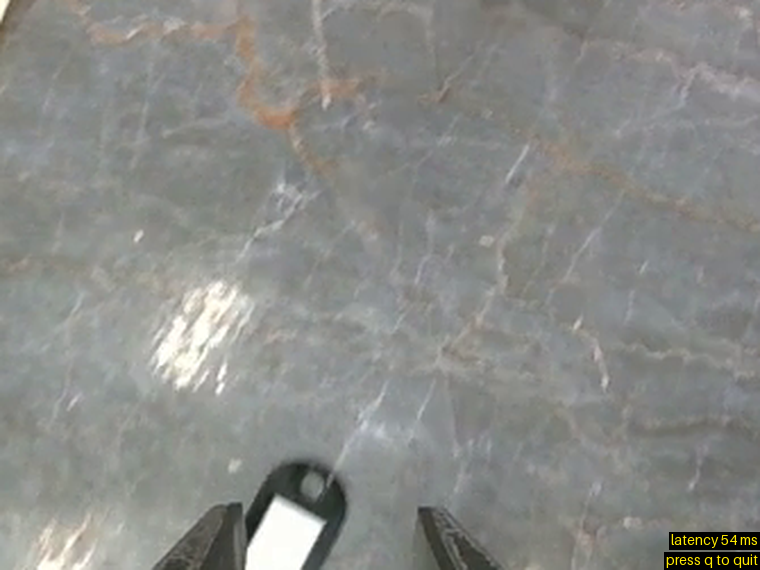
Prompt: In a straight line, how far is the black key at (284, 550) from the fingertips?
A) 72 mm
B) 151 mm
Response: A

